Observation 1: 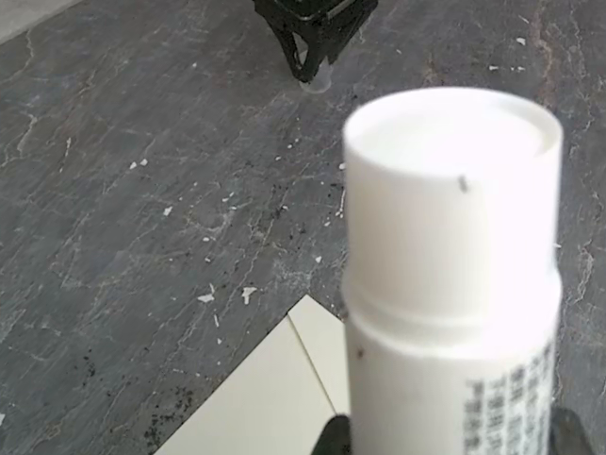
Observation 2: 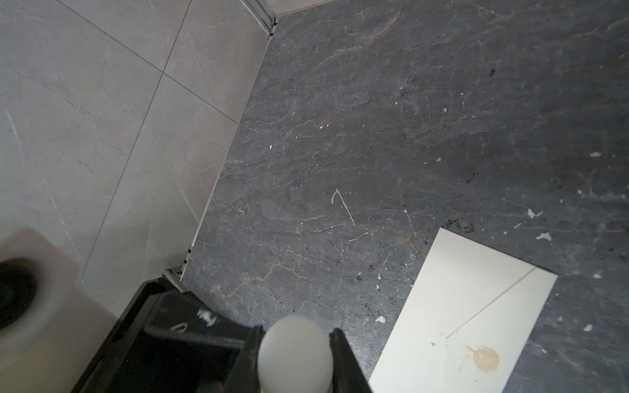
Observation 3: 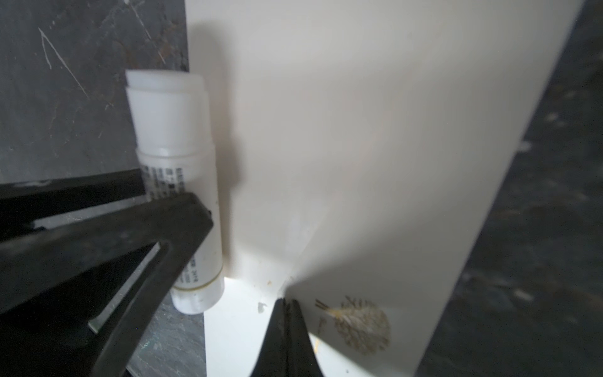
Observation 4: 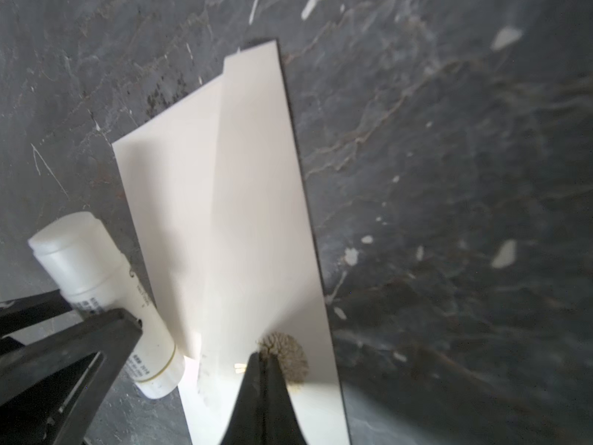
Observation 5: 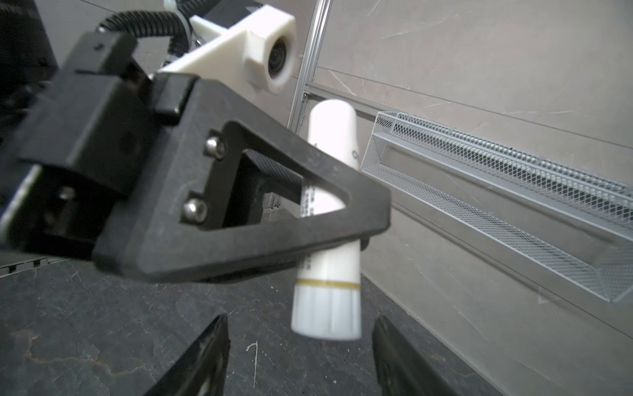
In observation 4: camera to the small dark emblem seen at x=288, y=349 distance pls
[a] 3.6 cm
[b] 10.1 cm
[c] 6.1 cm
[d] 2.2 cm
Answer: [b]
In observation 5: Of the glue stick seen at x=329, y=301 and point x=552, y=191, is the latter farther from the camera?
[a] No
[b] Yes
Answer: [b]
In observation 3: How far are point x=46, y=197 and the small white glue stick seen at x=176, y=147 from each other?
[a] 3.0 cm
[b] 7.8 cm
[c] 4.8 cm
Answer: [c]
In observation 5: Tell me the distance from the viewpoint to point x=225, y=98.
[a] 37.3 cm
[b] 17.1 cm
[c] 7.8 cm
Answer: [c]
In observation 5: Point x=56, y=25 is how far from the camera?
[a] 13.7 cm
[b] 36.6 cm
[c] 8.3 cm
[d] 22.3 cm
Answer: [b]
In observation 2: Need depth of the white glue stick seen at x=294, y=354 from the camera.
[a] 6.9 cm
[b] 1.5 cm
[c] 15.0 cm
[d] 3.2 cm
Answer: [a]
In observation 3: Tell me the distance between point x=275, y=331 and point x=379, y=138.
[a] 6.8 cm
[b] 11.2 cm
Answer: [a]
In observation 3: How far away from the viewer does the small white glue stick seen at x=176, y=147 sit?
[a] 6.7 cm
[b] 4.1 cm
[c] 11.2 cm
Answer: [a]
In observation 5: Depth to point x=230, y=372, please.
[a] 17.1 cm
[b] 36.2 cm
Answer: [b]
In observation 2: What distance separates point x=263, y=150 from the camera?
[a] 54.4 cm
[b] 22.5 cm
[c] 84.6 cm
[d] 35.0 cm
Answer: [a]
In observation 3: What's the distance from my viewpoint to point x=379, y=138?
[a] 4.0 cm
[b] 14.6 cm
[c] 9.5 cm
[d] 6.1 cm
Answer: [d]
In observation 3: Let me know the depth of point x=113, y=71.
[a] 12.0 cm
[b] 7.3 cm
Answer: [a]
